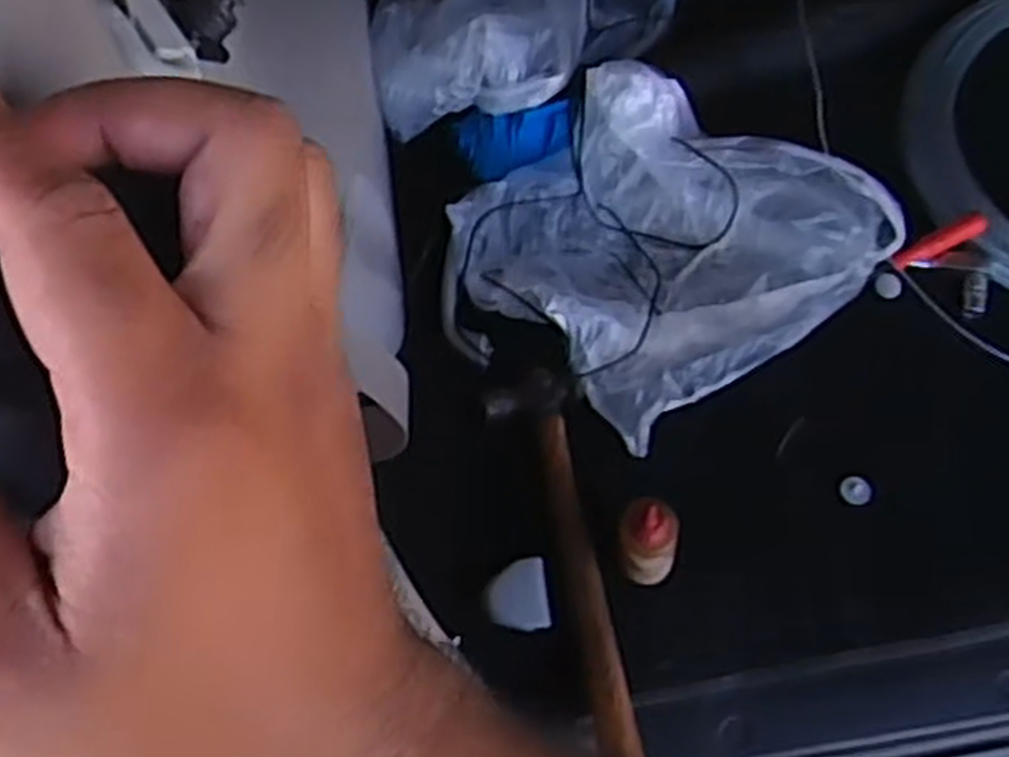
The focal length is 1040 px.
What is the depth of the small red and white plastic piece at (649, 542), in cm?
79.3
